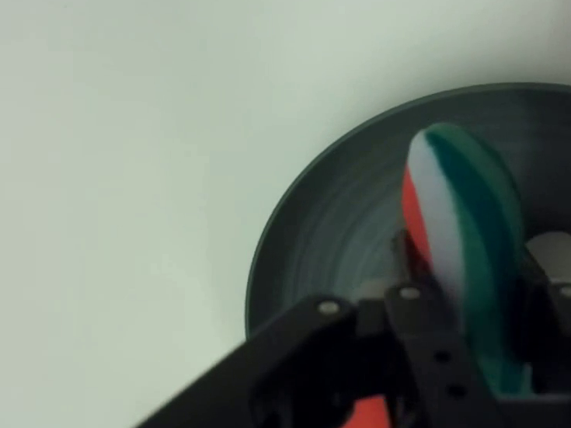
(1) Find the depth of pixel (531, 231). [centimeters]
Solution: 26.0
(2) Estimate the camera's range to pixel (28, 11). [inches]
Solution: 12.9
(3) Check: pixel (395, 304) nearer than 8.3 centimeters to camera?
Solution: no
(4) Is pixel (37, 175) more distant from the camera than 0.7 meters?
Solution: no
